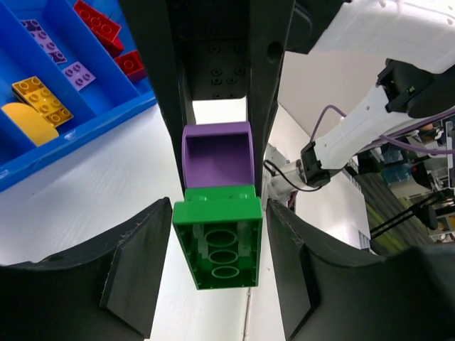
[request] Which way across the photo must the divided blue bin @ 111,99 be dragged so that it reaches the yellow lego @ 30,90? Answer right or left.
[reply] left
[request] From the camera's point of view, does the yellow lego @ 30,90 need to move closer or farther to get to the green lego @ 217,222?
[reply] closer
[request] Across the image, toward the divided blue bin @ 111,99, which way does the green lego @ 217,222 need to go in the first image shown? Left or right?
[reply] left
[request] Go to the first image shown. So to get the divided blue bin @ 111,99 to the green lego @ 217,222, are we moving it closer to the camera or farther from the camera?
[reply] closer
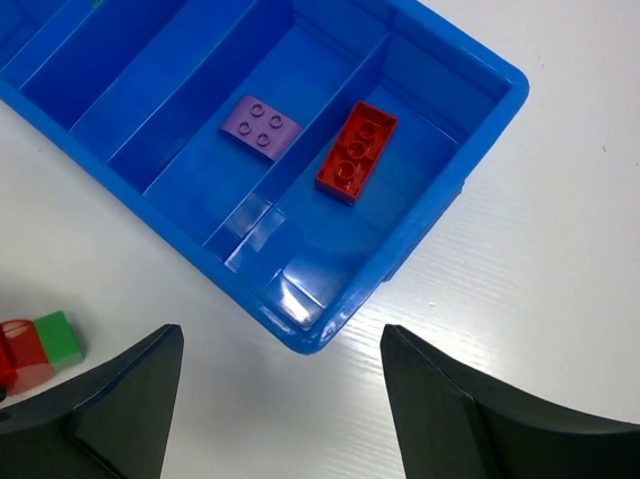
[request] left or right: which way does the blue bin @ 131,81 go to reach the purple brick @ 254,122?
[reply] right
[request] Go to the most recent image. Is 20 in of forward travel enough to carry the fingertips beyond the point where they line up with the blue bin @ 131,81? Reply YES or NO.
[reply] YES
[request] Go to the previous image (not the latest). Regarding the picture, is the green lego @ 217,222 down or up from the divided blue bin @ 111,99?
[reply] down
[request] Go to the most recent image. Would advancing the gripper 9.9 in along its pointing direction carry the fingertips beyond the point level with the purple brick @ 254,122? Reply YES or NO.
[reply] YES
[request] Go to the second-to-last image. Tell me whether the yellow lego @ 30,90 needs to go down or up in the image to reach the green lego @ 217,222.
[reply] down
